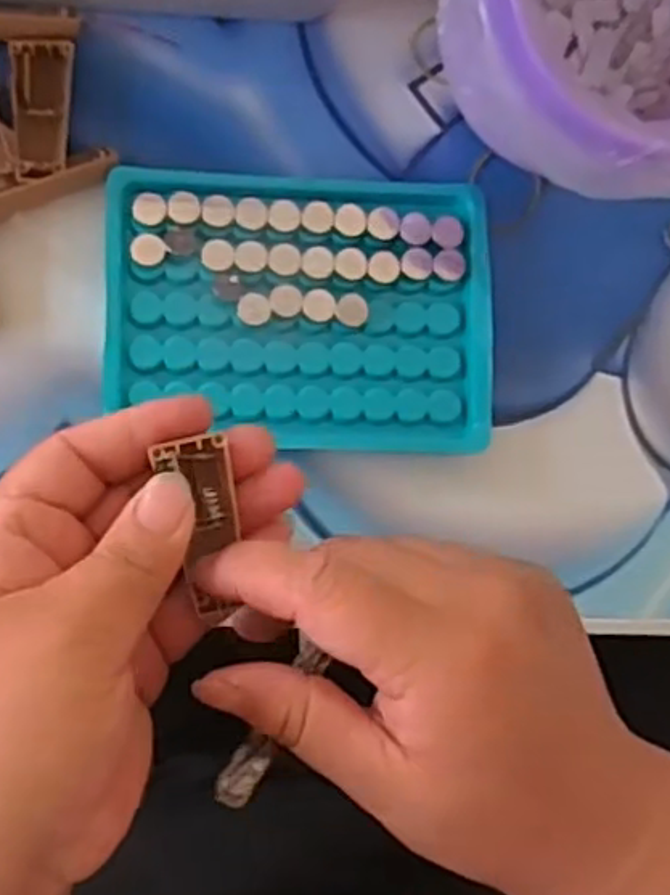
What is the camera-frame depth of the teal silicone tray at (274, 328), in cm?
33.7
